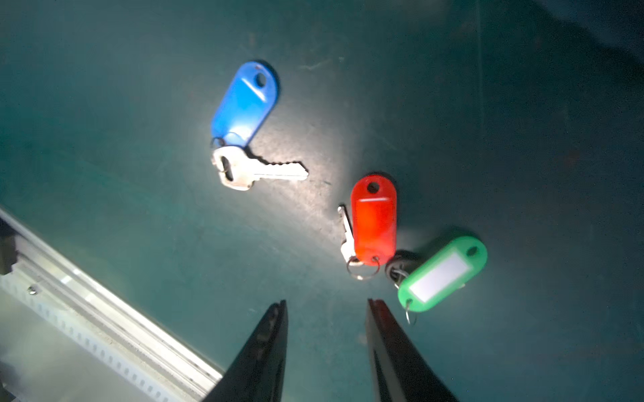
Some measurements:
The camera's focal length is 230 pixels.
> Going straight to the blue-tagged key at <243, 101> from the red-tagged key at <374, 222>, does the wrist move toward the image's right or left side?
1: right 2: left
2
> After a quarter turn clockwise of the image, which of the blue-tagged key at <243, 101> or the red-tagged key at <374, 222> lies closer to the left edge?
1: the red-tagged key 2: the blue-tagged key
1
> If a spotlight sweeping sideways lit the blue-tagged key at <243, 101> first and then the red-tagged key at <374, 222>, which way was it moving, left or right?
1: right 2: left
1
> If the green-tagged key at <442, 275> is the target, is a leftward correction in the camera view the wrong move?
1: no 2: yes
2
